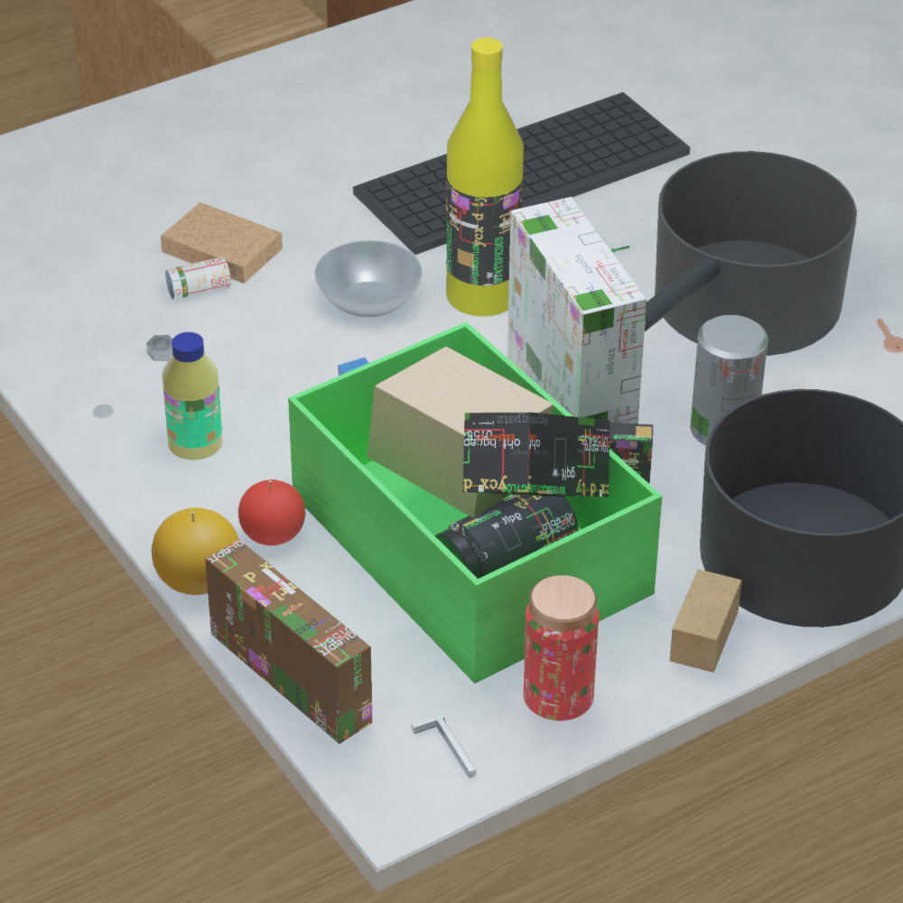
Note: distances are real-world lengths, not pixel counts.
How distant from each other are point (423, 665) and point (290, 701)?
12.5cm

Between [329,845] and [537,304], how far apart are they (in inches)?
36.92

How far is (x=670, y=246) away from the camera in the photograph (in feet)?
8.507

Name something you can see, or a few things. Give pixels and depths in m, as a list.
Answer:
- keyboard [550,167]: 2.836 m

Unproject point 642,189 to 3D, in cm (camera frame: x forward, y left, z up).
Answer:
(283.5, -20.9, 28.7)

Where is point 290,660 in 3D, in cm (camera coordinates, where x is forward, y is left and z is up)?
(221.3, 13.8, -17.9)

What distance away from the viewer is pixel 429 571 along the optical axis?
2.259 metres

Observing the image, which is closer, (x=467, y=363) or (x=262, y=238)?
(x=467, y=363)

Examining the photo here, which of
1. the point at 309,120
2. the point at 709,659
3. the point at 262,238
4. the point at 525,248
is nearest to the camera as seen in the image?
the point at 709,659

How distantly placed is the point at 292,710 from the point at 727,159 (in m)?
0.810

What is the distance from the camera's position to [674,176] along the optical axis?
265.4 cm

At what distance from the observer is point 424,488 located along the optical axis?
2353 mm

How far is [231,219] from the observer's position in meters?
2.748

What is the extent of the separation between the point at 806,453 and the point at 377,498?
429 millimetres

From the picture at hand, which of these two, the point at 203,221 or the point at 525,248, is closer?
the point at 525,248

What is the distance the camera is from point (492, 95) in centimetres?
251.4

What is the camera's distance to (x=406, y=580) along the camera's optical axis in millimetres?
2307

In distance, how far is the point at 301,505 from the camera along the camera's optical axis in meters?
2.381
